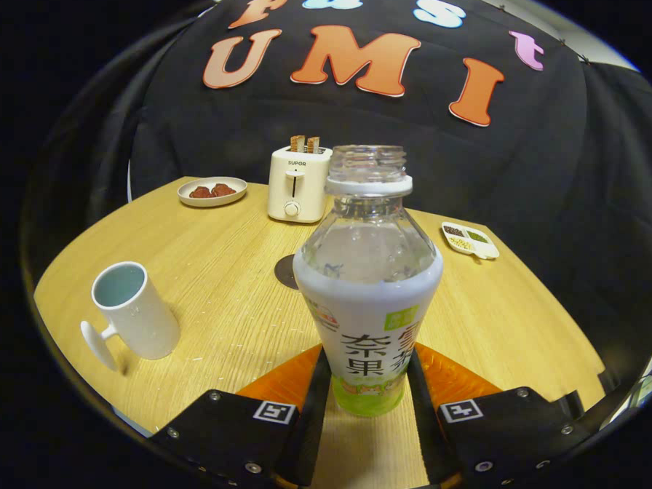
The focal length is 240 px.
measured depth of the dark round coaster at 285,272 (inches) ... 13.9
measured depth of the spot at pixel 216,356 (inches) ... 8.0
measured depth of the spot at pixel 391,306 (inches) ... 2.9
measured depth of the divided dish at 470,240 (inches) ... 20.2
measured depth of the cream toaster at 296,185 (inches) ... 17.7
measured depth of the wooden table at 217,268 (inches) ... 13.5
